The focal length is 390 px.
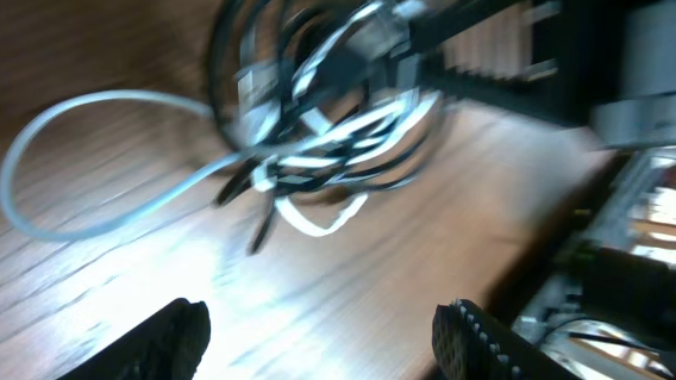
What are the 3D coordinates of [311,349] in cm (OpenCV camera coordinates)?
(-1.6, 9.4, 22.9)

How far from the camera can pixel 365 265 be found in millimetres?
243

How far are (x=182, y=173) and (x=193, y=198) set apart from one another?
0.013m

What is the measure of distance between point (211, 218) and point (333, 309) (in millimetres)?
97

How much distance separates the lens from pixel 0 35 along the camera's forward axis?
12.7 centimetres

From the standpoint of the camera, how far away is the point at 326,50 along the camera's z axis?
172 millimetres

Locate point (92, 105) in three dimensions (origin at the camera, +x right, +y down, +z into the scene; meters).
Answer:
(-0.096, -0.033, 0.146)

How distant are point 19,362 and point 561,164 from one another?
0.409 metres

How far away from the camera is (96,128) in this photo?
14.8 centimetres

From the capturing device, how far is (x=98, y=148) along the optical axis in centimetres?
15.0

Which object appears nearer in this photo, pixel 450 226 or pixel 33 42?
pixel 33 42

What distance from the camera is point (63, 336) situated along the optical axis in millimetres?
153

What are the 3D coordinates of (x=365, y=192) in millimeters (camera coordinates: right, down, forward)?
(16, 1, 234)

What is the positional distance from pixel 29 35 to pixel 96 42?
0.021 m

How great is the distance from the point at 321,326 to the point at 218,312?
0.220ft

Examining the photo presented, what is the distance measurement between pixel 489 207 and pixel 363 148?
0.165 meters

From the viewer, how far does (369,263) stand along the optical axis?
24.5cm

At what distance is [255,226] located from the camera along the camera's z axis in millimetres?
195

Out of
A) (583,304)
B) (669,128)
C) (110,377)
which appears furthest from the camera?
(583,304)

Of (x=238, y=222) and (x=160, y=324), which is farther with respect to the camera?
(x=238, y=222)

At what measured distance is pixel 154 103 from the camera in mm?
159

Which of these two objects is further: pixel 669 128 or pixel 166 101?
pixel 166 101

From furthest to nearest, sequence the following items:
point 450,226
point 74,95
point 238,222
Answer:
point 450,226 → point 238,222 → point 74,95
